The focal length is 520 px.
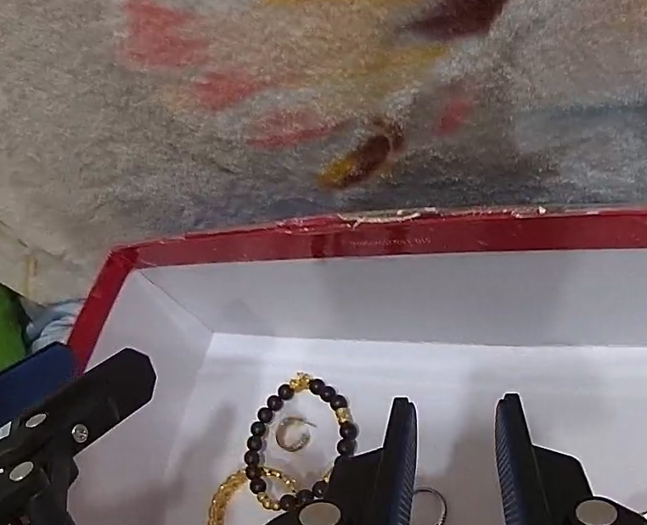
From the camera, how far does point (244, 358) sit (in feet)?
0.986

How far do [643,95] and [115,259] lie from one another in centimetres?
25.7

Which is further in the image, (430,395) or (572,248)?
(430,395)

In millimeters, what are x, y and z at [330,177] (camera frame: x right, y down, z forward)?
(3, -39, 241)

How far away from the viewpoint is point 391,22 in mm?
158

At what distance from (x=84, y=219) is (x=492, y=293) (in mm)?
261

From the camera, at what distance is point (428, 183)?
0.749 feet

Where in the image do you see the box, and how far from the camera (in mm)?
(495, 230), 160 mm

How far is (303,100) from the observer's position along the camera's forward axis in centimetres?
19.9

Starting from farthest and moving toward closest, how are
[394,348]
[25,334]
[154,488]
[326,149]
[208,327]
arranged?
[25,334] → [208,327] → [154,488] → [394,348] → [326,149]

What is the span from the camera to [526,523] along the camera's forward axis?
7.2cm

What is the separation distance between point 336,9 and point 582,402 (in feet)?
0.582

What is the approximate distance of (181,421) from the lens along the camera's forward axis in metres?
0.298

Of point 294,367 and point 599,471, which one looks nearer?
point 599,471

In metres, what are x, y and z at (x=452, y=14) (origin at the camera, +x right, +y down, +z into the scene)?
(0.037, -0.079, 0.149)

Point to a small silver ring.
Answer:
(431, 514)

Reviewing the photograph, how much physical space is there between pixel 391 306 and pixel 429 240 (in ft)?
0.179

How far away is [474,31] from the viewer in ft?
0.503

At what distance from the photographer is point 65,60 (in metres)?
0.204
